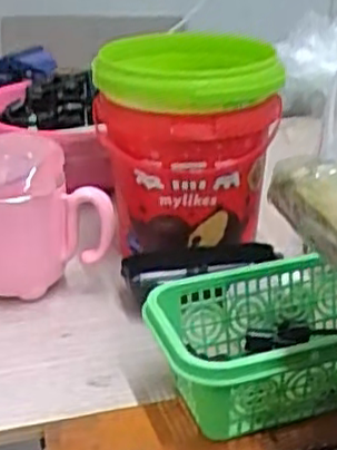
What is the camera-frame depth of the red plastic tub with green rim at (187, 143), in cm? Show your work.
Edges: (187, 32), (187, 246)
Actual size parallel to the image plane: about 16.2 cm
Size in the image = 246 - 32 = 214 px
Focal length: about 770 px
Distance = focal length * actual size / size in the image = 770 * 16.2 / 214 = 58.3 cm
